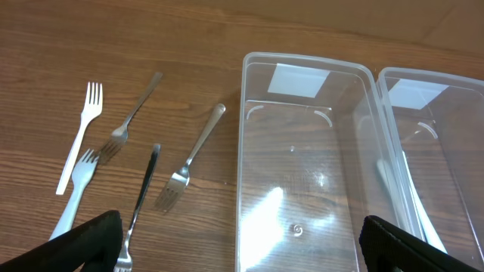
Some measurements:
Would the centre of the photo get closer to the slim white plastic handle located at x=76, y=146 if the slim white plastic handle were nudged slightly rightward? yes
Assuming grippers parked at each side edge of the image and the closer one picks things up, will the right gripper pick up the slim white plastic handle? no
